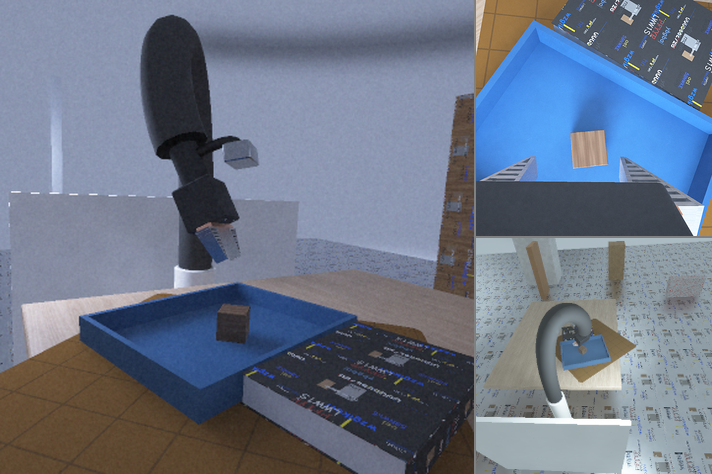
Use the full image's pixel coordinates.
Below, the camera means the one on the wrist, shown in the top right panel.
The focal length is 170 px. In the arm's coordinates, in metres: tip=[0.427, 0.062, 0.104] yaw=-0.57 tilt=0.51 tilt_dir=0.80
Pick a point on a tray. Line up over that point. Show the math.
Tray: pixel (584, 98)
Where the gripper would land: (576, 161)
Error right in the picture ≈ 0.009 m
Error up in the picture ≈ 0.079 m
Picture right, in the arm's axes = (cos(yaw), sin(yaw)) = (cos(-0.57), sin(-0.57)) = (0.842, -0.540)
Picture up, in the arm's axes = (-sin(yaw), cos(yaw)) = (0.540, 0.842)
Move = error right · picture right + error up · picture up = 0.009 · (0.842, -0.540) + 0.079 · (0.540, 0.842) = (0.050, 0.062) m
Target = tip + move = (0.427, 0.062) + (0.050, 0.062) = (0.477, 0.124) m
Distance to move = √(0.050² + 0.062²) = 0.080 m
Lined up already (within 0.02 m)? 0.080 ≥ 0.02, so no
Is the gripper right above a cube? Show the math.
Cube: pixel (588, 149)
Where the gripper would land: (576, 161)
Error right in the picture ≈ 0.012 m
Error up in the picture ≈ 0.013 m
Picture right, in the arm's axes = (cos(yaw), sin(yaw)) = (cos(-0.57), sin(-0.57)) = (0.842, -0.540)
Picture up, in the arm's axes = (-sin(yaw), cos(yaw)) = (0.540, 0.842)
Move = error right · picture right + error up · picture up = 0.012 · (0.842, -0.540) + 0.013 · (0.540, 0.842) = (0.017, 0.004) m
Target = tip + move = (0.427, 0.062) + (0.017, 0.004) = (0.444, 0.066) m
Distance to move = √(0.017² + 0.004²) = 0.017 m
Lined up (within 0.02 m)? 0.017 < 0.02, so yes
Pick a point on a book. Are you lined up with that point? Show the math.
Book: pixel (647, 40)
Where the gripper would land: (576, 161)
Error right in the picture ≈ 0.089 m
Error up in the picture ≈ 0.154 m
Picture right, in the arm's axes = (cos(yaw), sin(yaw)) = (cos(-0.57), sin(-0.57)) = (0.842, -0.540)
Picture up, in the arm's axes = (-sin(yaw), cos(yaw)) = (0.540, 0.842)
Move = error right · picture right + error up · picture up = 0.089 · (0.842, -0.540) + 0.154 · (0.540, 0.842) = (0.158, 0.082) m
Target = tip + move = (0.427, 0.062) + (0.158, 0.082) = (0.585, 0.144) m
Distance to move = √(0.158² + 0.082²) = 0.178 m
Lined up (within 0.02 m)? 0.178 ≥ 0.02, so no
